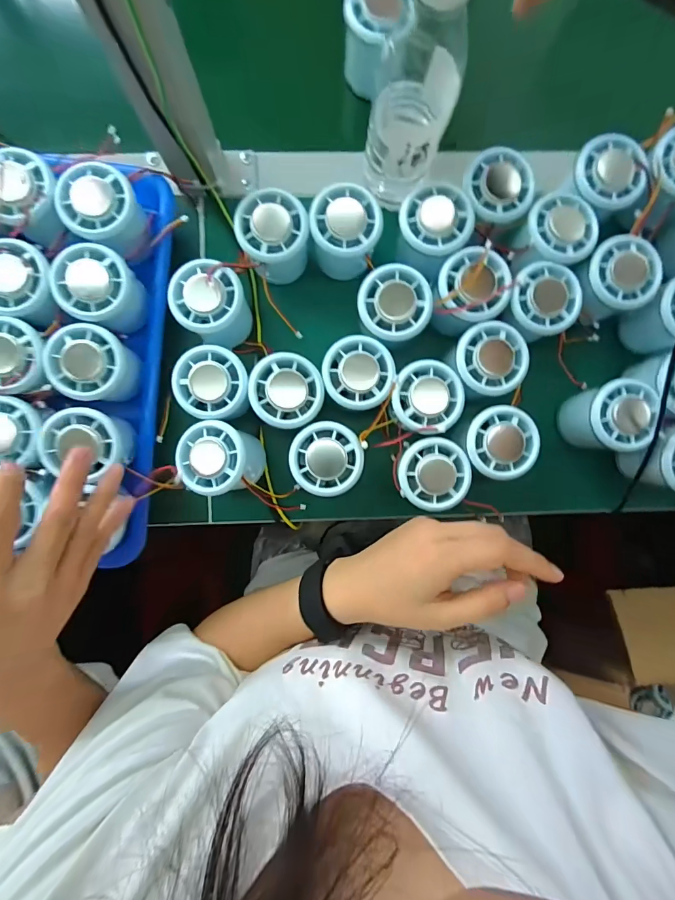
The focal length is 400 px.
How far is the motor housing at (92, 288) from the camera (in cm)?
32.1
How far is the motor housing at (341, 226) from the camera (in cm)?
34.2
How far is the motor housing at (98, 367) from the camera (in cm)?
31.7
